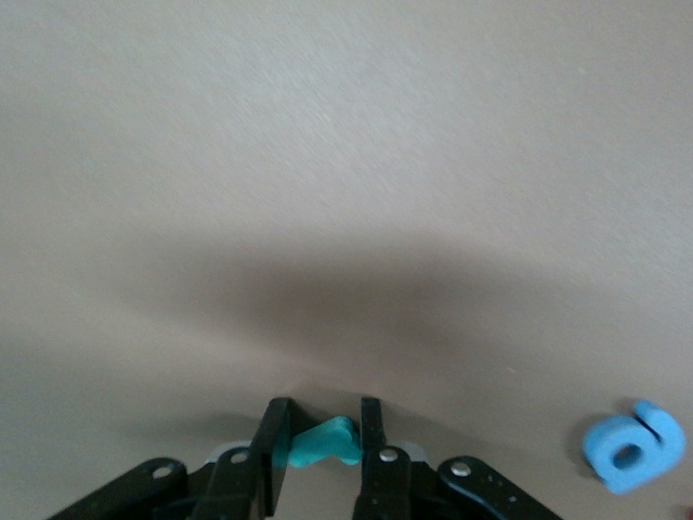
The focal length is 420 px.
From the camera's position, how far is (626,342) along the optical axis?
152 millimetres

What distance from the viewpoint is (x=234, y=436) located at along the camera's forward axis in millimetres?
159

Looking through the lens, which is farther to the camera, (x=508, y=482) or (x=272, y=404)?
(x=272, y=404)

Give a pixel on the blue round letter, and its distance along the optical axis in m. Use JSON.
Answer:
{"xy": [633, 445], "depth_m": 0.155}

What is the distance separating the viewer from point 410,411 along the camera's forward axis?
0.157 meters

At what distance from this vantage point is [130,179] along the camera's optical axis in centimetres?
14.4

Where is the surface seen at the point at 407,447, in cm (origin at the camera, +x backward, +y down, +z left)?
(-15.8, 6.9, -2.2)

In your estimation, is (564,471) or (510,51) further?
(564,471)

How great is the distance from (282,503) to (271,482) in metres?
0.045

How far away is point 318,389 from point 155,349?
62mm

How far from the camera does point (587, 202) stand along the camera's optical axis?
14.4cm

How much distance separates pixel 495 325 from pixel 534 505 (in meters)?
0.066

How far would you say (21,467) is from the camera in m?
0.159

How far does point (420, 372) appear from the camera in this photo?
0.155 m

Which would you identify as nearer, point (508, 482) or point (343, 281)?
point (508, 482)

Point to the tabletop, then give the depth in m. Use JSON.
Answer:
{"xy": [348, 161], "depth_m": 0.143}

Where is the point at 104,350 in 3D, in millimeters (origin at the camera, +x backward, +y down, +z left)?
(-154, 32, 91)

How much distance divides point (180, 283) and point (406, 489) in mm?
101

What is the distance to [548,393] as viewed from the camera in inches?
6.12
